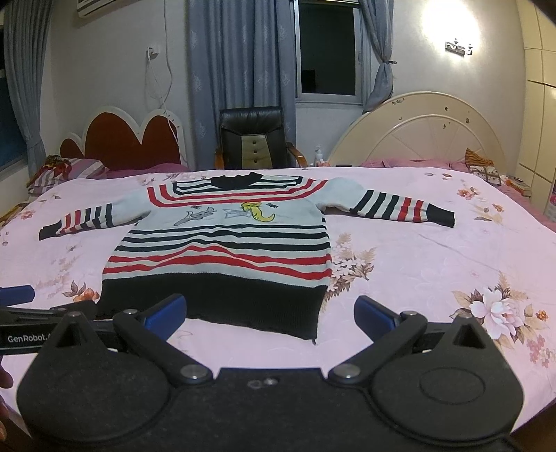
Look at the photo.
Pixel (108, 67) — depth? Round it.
1.5 metres

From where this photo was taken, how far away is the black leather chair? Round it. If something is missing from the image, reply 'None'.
1.7 metres

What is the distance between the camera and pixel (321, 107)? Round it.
1.8 metres

